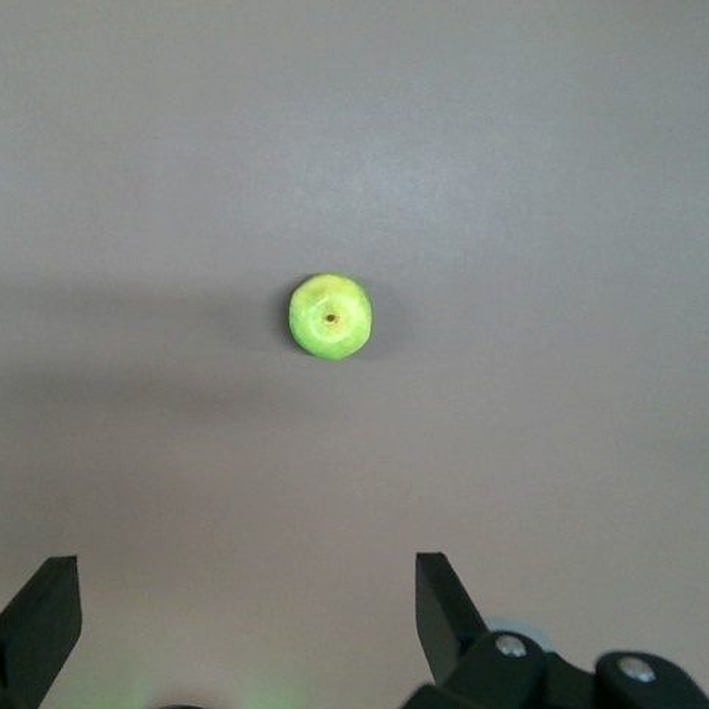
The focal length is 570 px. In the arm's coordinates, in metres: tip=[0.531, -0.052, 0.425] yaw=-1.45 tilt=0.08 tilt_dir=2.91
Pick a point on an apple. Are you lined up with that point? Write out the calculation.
Apple: at (330, 315)
Where the gripper would land: (282, 334)
Error right in the picture ≈ 0.045 m
Error up in the picture ≈ 0.027 m
Picture right, in the arm's axes = (cos(yaw), sin(yaw)) = (cos(-1.45), sin(-1.45)) = (0.121, -0.993)
Picture up, in the arm's axes = (-sin(yaw), cos(yaw)) = (0.993, 0.121)
Move = error right × picture right + error up × picture up = 0.045 × (0.121, -0.993) + 0.027 × (0.993, 0.121) = (0.032, -0.041) m
Goal = tip + move = (0.531, -0.052) + (0.032, -0.041) = (0.563, -0.093) m
Length of the move = √(0.032² + (-0.041)²) = 0.052 m
Lined up (within 0.02 m)? 0.052 ≥ 0.02, so no
